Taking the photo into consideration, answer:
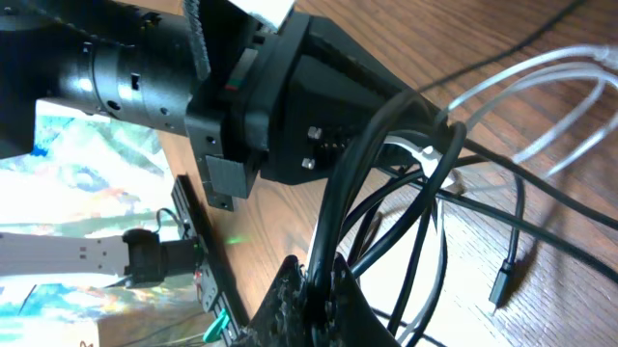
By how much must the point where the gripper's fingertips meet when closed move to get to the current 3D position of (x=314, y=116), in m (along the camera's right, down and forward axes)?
(0.004, -0.058, 0.033)

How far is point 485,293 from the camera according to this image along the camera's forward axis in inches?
9.32

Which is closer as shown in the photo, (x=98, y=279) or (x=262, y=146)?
(x=262, y=146)

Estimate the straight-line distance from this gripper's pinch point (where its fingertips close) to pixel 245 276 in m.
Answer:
0.435

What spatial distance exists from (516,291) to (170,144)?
0.793m

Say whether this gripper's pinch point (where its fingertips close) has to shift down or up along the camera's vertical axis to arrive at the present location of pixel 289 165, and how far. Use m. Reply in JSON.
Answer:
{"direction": "up", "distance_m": 0.038}

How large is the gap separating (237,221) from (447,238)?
35.7 centimetres

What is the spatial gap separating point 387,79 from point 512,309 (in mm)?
197

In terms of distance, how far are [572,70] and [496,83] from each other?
45 millimetres

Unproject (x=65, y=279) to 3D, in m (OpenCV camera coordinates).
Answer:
(-0.316, 0.141, 0.407)

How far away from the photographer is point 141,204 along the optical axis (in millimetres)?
1168

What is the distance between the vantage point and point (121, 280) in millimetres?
466

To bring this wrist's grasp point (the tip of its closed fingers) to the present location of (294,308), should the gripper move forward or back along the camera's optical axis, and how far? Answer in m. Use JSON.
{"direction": "back", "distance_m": 0.022}

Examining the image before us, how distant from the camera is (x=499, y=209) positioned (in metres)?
0.232

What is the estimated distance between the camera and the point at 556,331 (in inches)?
8.03

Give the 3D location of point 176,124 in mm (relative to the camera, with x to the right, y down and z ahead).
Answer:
(-58, -21, 140)

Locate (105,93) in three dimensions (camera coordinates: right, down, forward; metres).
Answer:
(-0.089, -0.035, 0.137)

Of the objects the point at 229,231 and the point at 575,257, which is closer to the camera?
the point at 575,257

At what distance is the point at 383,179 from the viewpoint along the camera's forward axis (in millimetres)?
310

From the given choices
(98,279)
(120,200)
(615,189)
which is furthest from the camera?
(120,200)

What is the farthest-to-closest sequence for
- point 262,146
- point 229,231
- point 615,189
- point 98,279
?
point 229,231, point 98,279, point 615,189, point 262,146

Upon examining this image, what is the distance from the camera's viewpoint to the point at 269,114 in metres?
0.112

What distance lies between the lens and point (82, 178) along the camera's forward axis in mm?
1026

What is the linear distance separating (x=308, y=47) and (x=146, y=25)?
71mm

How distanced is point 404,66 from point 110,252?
48.0 cm

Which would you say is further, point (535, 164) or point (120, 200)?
point (120, 200)

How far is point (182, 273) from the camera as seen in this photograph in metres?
0.547
